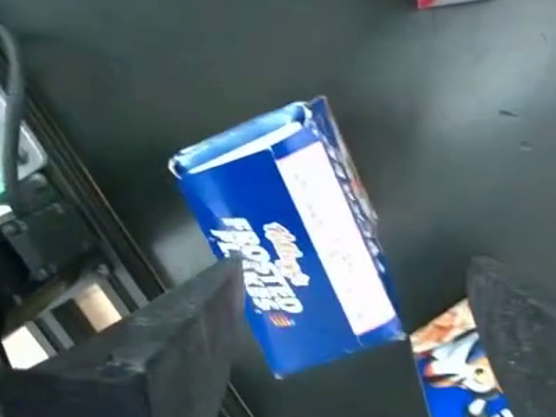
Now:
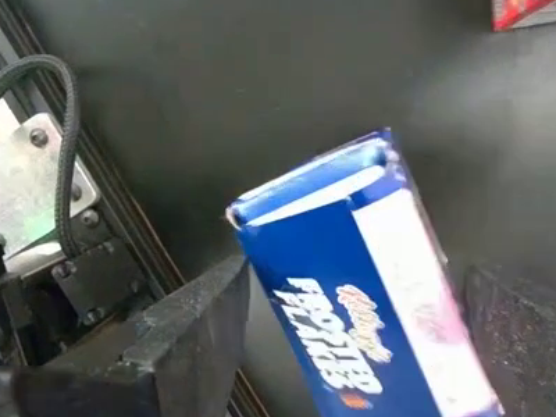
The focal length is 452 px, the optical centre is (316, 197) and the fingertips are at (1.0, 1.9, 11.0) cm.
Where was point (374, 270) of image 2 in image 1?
[294, 209]
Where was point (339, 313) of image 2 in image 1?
[266, 246]
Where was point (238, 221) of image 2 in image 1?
[178, 171]
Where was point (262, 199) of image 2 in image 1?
[199, 152]
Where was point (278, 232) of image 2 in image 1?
[213, 179]
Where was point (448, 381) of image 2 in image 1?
[357, 301]
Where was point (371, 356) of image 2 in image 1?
[293, 282]
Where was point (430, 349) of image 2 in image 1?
[342, 275]
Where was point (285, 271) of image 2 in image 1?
[220, 213]
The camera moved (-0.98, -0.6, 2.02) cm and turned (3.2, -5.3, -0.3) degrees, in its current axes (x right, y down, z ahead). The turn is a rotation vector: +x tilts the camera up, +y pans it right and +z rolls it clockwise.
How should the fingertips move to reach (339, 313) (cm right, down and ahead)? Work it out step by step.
Match in image 1: (266, 246)
Lens distortion: small
With the camera's turn undone = (266, 246) rotated by (-3.2, 5.3, 0.3) degrees = (307, 271)
Disparity in y = 271 - 313 = -42 px
Pixels from centre = 271 - 197 = 74 px
Depth = (focal length * move down - pixels from centre * move ahead) / disparity = (452 * (-0.6) - 74 * 2.02) / (-42) = (-271.2 - 149.48) / (-42) = -420.68 / (-42) = 10.0 cm
Right of the camera = (x - centre x) * depth / focal length = (339 - 316) * 10.0 / 452 = 0.5 cm
Down from the camera = (y - centre y) * depth / focal length = (313 - 197) * 10.0 / 452 = 2.6 cm
From the fingertips = (right, down, depth) - fingertips = (0.5, 2.6, 10.0) - (1.0, 1.9, 11.0) = (-0.5, 0.7, -1.0) cm
If I closed now, would that point be between the fingertips? yes
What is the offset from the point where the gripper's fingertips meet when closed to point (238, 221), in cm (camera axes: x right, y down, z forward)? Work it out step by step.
Match in image 1: (178, 171)
Lens distortion: small
With the camera's turn undone = (178, 171) rotated by (-3.2, 5.3, 0.3) degrees = (223, 196)
Disparity in y = 196 - 221 = -25 px
Pixels from centre = 196 - 197 = -1 px
Depth = (focal length * move down - pixels from centre * move ahead) / disparity = (452 * (-0.6) - (-1) * 2.02) / (-25) = (-271.2 - (-2.02)) / (-25) = -269.18 / (-25) = 10.8 cm
Right of the camera = (x - centre x) * depth / focal length = (238 - 316) * 10.8 / 452 = -1.9 cm
Down from the camera = (y - centre y) * depth / focal length = (221 - 197) * 10.8 / 452 = 0.6 cm
From the fingertips = (right, down, depth) - fingertips = (-1.9, 0.6, 10.8) - (1.0, 1.9, 11.0) = (-2.9, -1.3, -0.2) cm
If I closed now, would that point be between the fingertips? maybe
